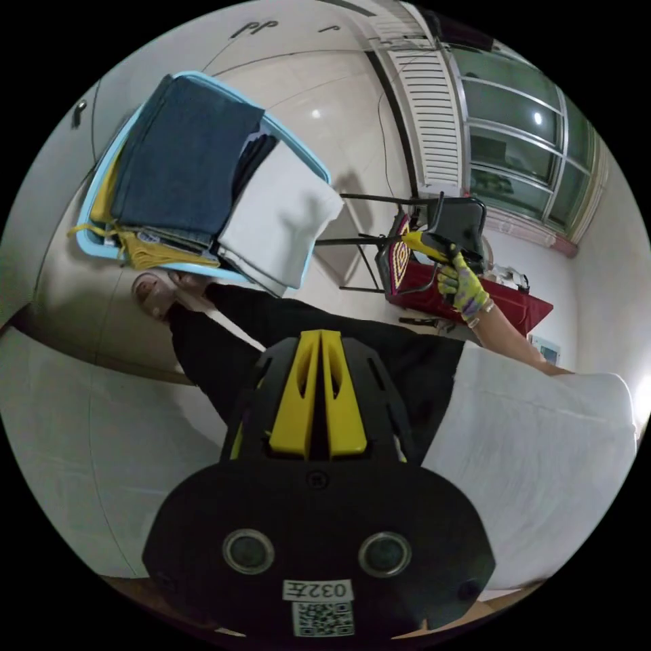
The range from the camera to the point at x=164, y=331 is 567 mm.
The range from the camera to the point at x=309, y=492 is 43 mm.
The range from the camera to the point at x=160, y=373 is 570 mm.
Looking through the camera, the point at x=347, y=485 is about 45 mm away.
A string stretched from the point at x=164, y=331 to the point at x=160, y=373 would measure 175 mm.
The point at x=340, y=489 is at a depth of 44 mm.
The Euclidean distance from the point at x=340, y=489 to the point at x=309, y=492 measures 9 mm.
